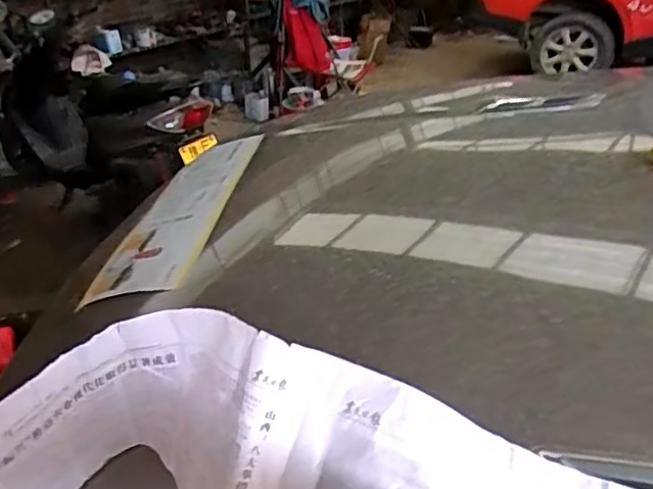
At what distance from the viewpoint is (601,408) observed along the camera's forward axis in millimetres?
579

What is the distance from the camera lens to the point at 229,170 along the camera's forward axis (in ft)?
3.80

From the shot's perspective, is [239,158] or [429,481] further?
[239,158]

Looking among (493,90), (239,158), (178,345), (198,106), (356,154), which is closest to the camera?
(178,345)

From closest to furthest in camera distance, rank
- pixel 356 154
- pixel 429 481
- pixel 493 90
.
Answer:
pixel 429 481
pixel 493 90
pixel 356 154

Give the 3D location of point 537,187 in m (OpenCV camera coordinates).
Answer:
(0.293, -0.081, 0.926)

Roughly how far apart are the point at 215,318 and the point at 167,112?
1943 mm

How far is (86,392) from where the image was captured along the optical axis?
19.15 inches

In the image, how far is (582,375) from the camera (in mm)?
613

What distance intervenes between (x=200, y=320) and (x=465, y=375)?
27.5 cm

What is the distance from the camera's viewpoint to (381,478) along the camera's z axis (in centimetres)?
45.6

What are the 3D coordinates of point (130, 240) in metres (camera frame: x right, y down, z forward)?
(-0.316, -0.007, 0.979)

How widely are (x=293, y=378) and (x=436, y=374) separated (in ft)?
0.67

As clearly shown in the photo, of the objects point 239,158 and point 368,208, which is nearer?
point 239,158

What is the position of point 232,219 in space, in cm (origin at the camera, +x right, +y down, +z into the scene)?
(-24.7, -6.4, 162.1)

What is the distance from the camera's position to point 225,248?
1.72 metres

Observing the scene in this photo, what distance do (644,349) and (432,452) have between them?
0.28m

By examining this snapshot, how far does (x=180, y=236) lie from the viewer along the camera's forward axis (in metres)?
0.95

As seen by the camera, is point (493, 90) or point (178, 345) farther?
point (493, 90)

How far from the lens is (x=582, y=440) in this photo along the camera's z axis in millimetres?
554

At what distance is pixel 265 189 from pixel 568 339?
1096 mm

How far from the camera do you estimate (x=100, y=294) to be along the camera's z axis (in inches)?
33.38

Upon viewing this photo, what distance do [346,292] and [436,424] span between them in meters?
0.30
